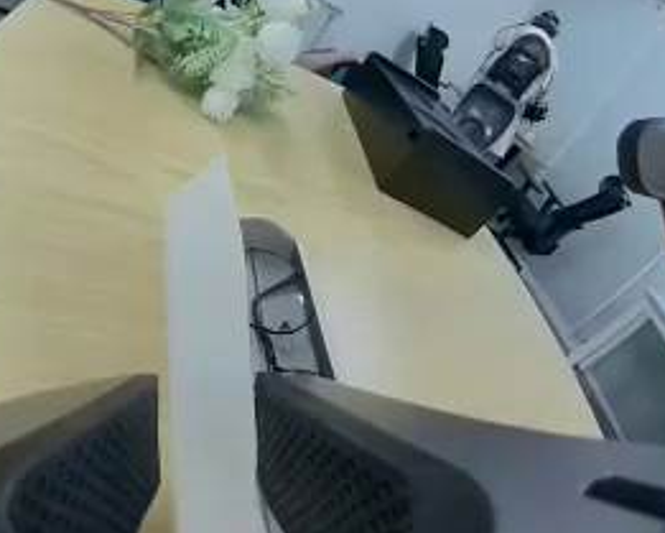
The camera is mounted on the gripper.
Question: From the camera, how far is the black box @ (426, 151), in centimeters?
Answer: I'd say 40 cm.

Question: From the camera, how far is the spot at (521, 223), in centimeters?
Answer: I'd say 292 cm.

Question: From the camera, how far is the spot at (454, 220), in centimeters?
Answer: I'd say 47 cm.

Question: From the camera, how far is the spot at (75, 348), in centimeters?
Answer: I'd say 14 cm.

Question: From the camera, how far is the spot at (177, 36), in centimeters?
Answer: I'd say 29 cm.

Question: From the camera, how far is the spot at (146, 327), in centimeters?
Answer: I'd say 17 cm.

Question: is the spot at (278, 26) further away than 40 cm from cam
Return a boolean.
Answer: false

Question: What's the distance from my viewpoint to the spot at (72, 156), in centimeters?
Answer: About 19 cm.

